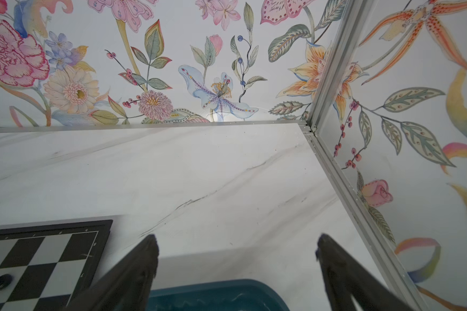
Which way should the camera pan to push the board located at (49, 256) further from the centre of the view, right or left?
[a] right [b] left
a
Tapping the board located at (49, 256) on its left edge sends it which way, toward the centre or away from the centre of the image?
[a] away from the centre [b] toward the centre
b
